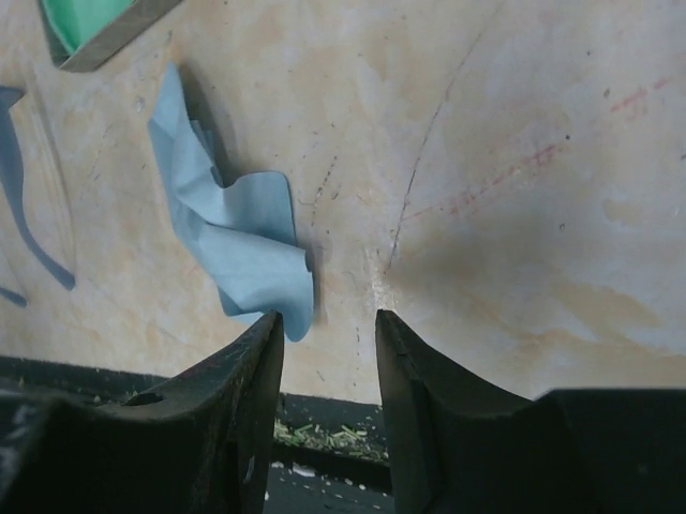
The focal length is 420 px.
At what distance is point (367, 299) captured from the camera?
17.6cm

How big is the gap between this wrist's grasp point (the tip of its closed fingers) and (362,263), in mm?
33

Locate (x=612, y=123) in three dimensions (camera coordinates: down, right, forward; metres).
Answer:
(-0.039, 0.077, 0.119)

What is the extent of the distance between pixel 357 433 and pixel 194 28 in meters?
0.21

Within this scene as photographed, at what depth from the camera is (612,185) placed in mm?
122

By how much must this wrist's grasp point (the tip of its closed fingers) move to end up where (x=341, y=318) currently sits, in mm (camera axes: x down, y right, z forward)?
(5, 3, 37)

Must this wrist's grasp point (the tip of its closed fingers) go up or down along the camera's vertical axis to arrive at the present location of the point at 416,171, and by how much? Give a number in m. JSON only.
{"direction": "up", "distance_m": 0.052}

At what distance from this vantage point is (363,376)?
0.19 meters

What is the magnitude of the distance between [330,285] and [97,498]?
0.15 m

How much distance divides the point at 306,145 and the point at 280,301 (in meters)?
0.07

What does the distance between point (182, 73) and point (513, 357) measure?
0.20 m

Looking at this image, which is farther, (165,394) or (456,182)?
(456,182)

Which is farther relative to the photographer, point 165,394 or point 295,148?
point 295,148

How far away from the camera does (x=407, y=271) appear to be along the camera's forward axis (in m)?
0.16

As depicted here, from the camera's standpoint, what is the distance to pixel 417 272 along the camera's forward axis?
0.16 m

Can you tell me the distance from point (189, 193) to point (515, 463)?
0.17 metres

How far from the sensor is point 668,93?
0.364 feet

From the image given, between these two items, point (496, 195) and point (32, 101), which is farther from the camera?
point (32, 101)

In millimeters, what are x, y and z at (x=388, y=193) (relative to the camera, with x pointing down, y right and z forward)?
(-26, 17, 161)

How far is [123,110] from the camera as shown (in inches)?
9.47

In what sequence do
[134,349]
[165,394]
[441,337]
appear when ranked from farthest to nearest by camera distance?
[134,349], [441,337], [165,394]

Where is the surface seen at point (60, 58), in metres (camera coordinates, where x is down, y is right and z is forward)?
(-0.117, -0.163, 0.239)

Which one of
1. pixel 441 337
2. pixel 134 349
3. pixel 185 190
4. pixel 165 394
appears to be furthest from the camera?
pixel 134 349

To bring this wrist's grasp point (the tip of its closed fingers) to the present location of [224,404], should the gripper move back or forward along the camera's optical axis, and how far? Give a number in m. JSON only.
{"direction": "back", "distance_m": 0.078}

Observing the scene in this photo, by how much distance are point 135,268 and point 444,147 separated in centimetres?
21.2

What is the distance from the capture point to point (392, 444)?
0.11 m

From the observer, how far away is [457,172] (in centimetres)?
14.5
